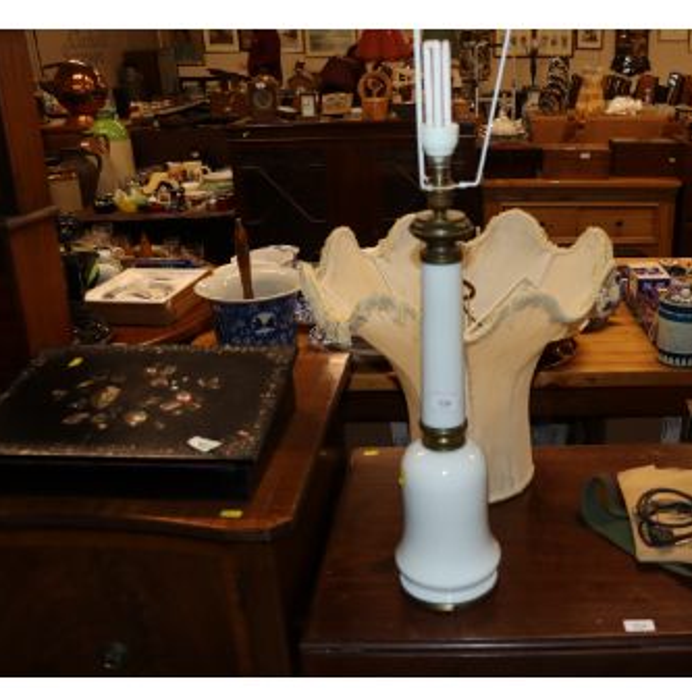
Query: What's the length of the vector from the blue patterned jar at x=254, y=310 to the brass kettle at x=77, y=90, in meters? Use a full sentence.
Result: The segment joining the blue patterned jar at x=254, y=310 and the brass kettle at x=77, y=90 has a length of 2.12 m.
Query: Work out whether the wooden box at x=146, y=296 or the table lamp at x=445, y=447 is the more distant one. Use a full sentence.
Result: Depth comparison of the wooden box at x=146, y=296 and the table lamp at x=445, y=447: the farther is the wooden box.
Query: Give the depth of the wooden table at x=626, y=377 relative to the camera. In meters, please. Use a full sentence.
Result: The wooden table at x=626, y=377 lies at roughly 2.30 m from the camera.
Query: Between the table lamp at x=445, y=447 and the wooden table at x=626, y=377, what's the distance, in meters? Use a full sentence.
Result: A string stretched from the table lamp at x=445, y=447 to the wooden table at x=626, y=377 would measure 0.84 m.
